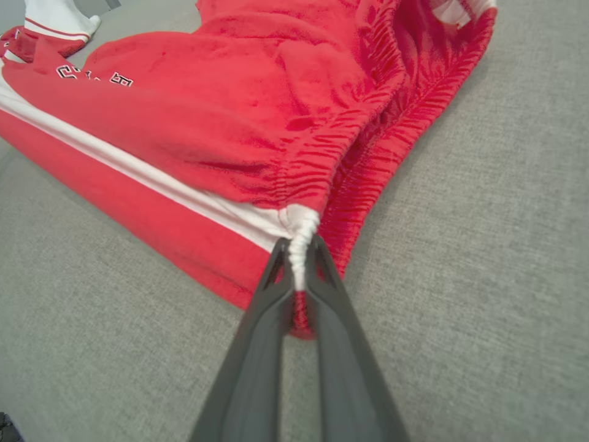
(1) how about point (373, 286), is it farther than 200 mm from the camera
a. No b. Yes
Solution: a
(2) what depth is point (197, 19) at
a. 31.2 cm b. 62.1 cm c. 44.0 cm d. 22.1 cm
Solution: a
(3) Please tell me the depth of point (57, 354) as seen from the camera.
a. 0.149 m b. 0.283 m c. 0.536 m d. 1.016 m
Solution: a
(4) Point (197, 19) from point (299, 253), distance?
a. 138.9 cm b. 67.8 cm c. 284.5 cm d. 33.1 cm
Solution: d
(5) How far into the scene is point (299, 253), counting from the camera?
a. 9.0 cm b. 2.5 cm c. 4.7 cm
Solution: a
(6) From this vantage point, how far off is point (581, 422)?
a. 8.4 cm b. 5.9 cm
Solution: a
